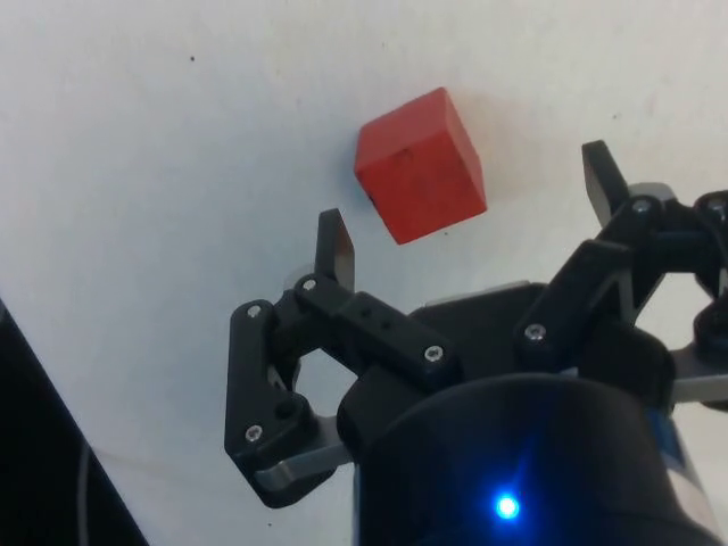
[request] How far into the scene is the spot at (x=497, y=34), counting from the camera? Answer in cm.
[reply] 33.0 centimetres
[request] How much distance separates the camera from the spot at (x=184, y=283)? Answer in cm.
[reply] 43.6 centimetres
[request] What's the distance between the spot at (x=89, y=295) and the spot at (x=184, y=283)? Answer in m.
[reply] 0.065 metres
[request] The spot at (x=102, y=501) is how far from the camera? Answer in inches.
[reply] 23.1 inches
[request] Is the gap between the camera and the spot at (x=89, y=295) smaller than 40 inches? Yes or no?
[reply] yes
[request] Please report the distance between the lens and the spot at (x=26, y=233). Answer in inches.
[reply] 16.6 inches
